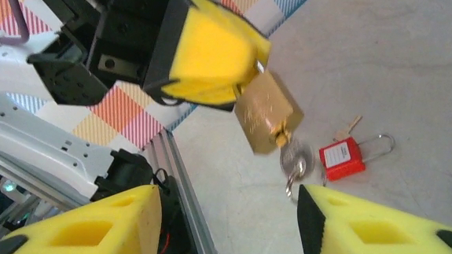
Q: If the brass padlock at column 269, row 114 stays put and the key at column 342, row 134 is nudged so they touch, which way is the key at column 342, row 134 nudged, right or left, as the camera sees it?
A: left
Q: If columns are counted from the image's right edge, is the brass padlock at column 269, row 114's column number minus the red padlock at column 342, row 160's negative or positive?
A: positive
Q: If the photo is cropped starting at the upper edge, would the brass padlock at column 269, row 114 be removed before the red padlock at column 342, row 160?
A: yes
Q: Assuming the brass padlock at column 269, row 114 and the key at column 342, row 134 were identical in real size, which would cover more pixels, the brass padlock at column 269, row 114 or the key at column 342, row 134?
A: the brass padlock
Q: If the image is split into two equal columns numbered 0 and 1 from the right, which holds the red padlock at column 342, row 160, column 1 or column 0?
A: column 0
